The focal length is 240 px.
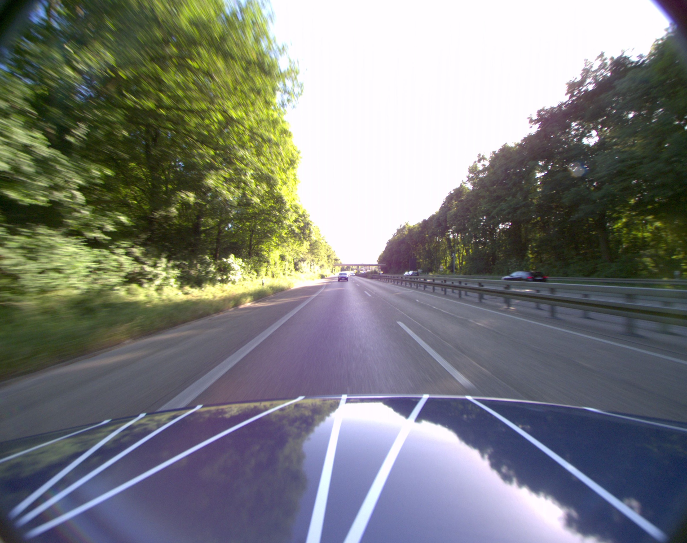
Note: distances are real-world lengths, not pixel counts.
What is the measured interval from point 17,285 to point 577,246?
41.1m

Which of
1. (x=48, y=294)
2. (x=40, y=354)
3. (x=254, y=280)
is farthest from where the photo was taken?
(x=254, y=280)

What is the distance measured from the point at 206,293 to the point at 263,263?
13.1 m

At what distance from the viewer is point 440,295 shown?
1580 centimetres

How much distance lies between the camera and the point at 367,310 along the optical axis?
1041 cm

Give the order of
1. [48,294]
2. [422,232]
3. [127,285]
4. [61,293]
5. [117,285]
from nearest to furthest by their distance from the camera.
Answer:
[48,294] < [61,293] < [117,285] < [127,285] < [422,232]

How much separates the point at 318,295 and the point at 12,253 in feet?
43.4

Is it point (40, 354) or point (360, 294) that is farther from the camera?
point (360, 294)

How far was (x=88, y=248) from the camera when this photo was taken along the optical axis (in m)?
9.86

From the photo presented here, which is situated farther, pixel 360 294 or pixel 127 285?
pixel 360 294

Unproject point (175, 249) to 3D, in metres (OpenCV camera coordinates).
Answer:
(-9.84, -1.45, 14.04)

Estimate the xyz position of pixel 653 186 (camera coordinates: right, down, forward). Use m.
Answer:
(20.62, -5.85, 16.13)

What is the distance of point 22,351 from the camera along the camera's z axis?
409 cm

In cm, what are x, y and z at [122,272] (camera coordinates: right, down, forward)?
(-902, -5, 979)

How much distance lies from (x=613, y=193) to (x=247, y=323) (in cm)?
2556

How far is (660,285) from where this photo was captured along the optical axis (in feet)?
52.9

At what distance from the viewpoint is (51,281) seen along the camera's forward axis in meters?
7.20

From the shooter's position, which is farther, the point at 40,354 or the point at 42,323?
the point at 42,323

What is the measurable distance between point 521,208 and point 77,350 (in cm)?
3296

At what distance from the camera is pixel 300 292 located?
66.1 feet

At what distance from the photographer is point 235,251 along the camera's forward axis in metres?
25.2

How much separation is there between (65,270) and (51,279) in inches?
15.3

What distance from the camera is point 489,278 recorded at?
1381 inches
